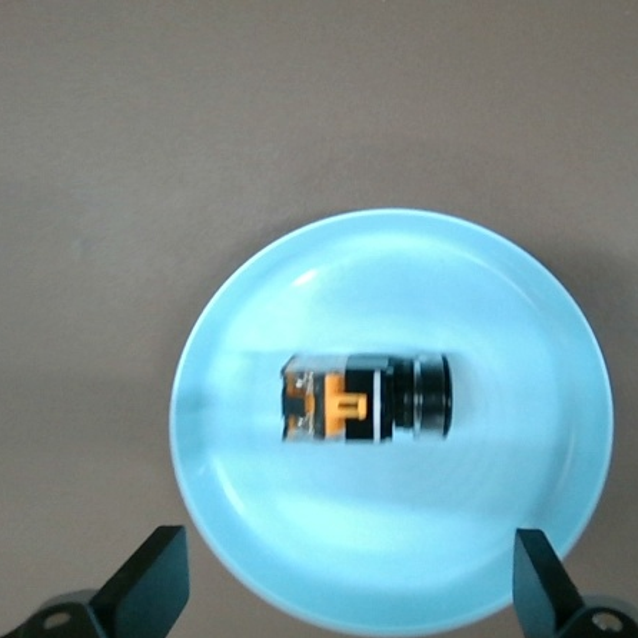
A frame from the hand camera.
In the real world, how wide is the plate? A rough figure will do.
7 inches.
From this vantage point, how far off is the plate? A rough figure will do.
9 inches.
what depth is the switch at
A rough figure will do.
8 inches.
